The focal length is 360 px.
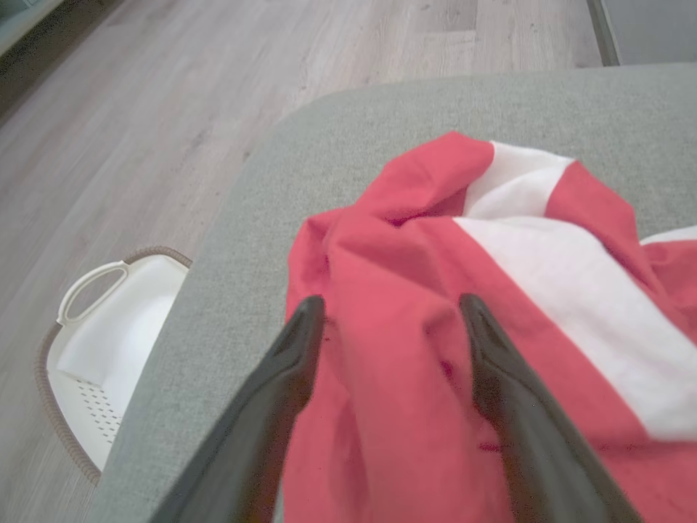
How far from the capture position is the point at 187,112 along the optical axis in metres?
1.017

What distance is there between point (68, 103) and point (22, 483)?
1120 mm

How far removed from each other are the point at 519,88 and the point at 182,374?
0.900 feet

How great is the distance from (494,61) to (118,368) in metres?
0.989

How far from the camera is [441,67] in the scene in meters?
0.859

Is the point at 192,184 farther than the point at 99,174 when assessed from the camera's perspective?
No

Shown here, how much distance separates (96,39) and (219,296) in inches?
68.77

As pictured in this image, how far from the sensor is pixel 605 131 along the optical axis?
187mm

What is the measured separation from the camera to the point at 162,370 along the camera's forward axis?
20.0 cm

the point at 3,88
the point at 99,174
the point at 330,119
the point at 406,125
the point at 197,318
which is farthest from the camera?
the point at 3,88

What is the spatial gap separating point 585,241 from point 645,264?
2.6 centimetres

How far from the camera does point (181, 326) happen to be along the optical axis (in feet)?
0.695

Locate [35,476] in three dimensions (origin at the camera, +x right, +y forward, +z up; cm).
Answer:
(-50.3, 58.6, -34.5)

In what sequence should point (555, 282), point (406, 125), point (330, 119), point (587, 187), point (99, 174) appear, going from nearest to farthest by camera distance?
1. point (555, 282)
2. point (587, 187)
3. point (406, 125)
4. point (330, 119)
5. point (99, 174)

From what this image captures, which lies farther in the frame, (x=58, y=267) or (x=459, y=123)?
(x=58, y=267)

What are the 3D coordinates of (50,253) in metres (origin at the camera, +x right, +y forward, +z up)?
(-0.665, 0.855, 0.016)

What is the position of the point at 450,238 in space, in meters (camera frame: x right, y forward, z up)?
(0.034, 0.117, 0.008)

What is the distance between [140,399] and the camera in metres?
0.196

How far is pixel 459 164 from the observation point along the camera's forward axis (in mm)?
139

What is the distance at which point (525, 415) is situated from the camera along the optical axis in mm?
64

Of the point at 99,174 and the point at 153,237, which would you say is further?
the point at 99,174

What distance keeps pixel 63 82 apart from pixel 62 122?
0.278m

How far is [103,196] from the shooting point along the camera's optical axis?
0.918m
